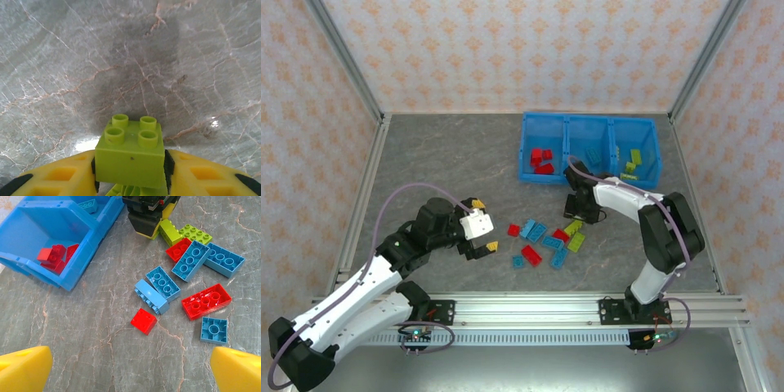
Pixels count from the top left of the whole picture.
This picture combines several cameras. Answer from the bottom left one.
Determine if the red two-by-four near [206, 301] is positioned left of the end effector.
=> no
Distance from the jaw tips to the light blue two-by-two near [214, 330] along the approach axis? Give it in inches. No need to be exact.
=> The light blue two-by-two near [214, 330] is 5 inches ahead.
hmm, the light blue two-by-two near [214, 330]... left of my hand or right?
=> Pretty sure it's right.
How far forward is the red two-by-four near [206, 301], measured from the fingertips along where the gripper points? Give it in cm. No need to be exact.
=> 15 centimeters or so.
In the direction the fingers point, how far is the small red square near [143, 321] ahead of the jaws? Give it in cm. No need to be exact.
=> 15 centimeters in the pointing direction.
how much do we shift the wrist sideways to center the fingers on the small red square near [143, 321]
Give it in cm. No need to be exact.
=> Close to 2 centimeters to the right.
